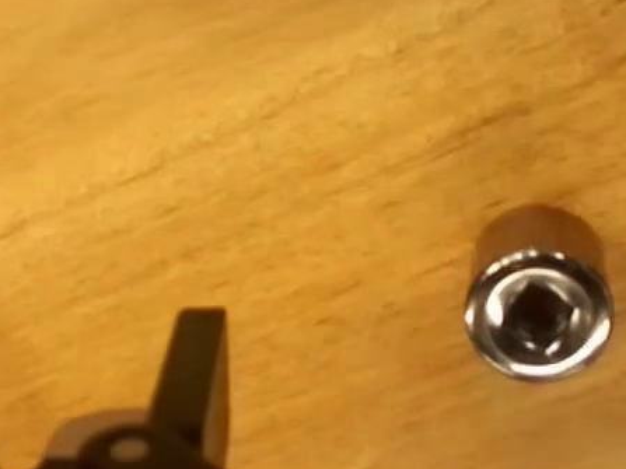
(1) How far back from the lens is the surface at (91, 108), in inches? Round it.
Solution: ~9 in.
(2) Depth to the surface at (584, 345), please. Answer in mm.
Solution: ~192 mm.
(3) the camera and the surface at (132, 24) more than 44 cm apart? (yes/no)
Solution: No.
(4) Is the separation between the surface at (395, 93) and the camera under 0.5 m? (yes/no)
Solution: Yes.
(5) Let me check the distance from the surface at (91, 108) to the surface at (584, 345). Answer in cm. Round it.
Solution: ~12 cm.
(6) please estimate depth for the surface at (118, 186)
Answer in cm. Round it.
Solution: ~23 cm.
